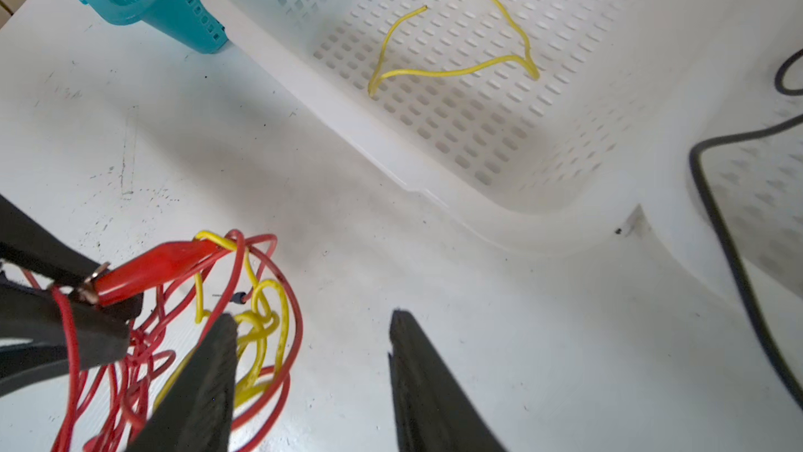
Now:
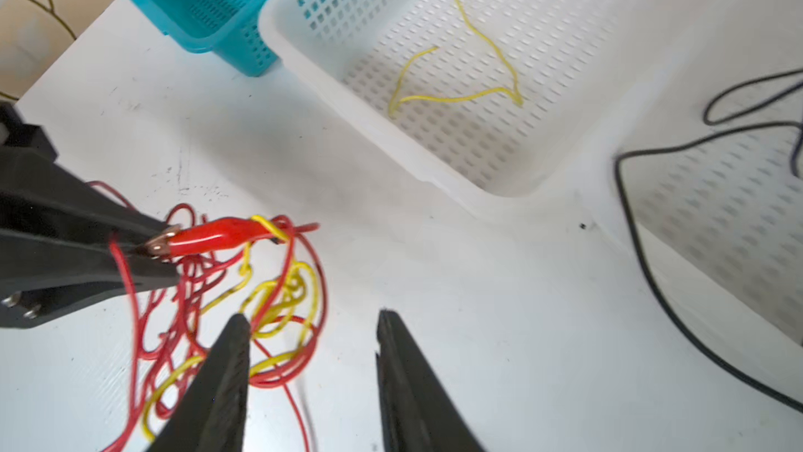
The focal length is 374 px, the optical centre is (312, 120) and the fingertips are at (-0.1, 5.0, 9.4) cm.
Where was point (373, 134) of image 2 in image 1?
[346, 127]
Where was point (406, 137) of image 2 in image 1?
[389, 129]
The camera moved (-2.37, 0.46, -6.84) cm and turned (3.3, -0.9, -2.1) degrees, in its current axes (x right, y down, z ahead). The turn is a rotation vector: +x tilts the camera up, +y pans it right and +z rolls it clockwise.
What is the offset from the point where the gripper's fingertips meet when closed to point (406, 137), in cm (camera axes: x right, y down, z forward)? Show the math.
Match in image 1: (389, 129)
Lens distortion: small
Corrected for the turn = (389, 129) rotated by (-3.3, 0.9, 2.1) degrees = (395, 154)
Parallax in y = 154 - 137 = 17 px
Pixels from centre = 154 - 120 = 34 px
Depth = (focal length * move down - pixels from centre * move ahead) / parallax = (374 * 0.46 - 34 * (-6.84)) / 17 = (172.04 - (-232.56)) / 17 = 404.6 / 17 = 23.8 cm
Right of the camera = (x - centre x) * depth / focal length = (406 - 312) * 23.8 / 374 = 6.0 cm
Down from the camera = (y - centre y) * depth / focal length = (137 - 120) * 23.8 / 374 = 1.1 cm
Offset = (right, down, depth) - fingertips = (6.0, 1.1, 23.8) - (-0.1, 5.0, 9.4) = (6.1, -3.9, 14.4) cm
Would the fingertips close on that exact spot? no
